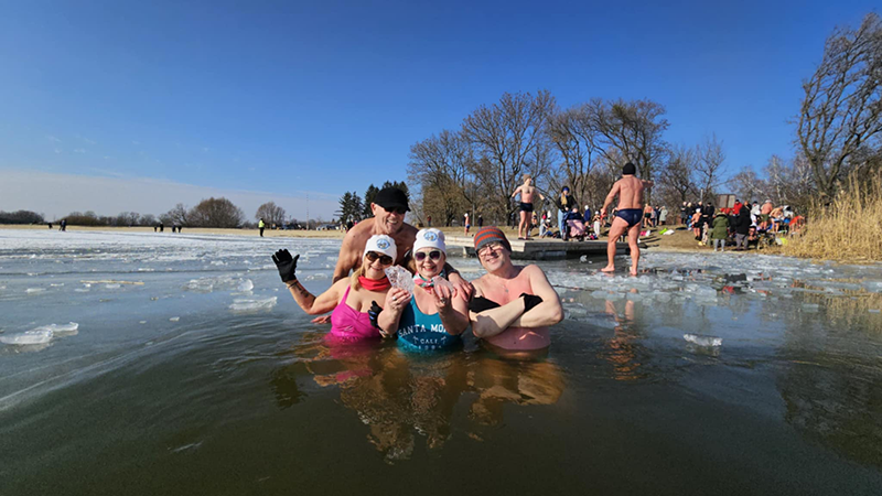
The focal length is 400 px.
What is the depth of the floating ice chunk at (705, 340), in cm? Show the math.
Edges: (683, 337), (722, 343)
Physical size ≈ 27.0 cm
Size in pixels = sqrt((722 - 683)^2 + (343 - 337)^2) = 39 px
Distance from the camera = focal length * physical size / size in pixels = 400 * 27.0 / 39 = 276.9 cm
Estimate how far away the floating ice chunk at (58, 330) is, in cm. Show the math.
Edges: (31, 330), (79, 326)
Physical size ≈ 35.3 cm
Size in pixels = sqrt((79 - 31)^2 + (330 - 326)^2) = 48 px
Distance from the camera = focal length * physical size / size in pixels = 400 * 35.3 / 48 = 294.2 cm
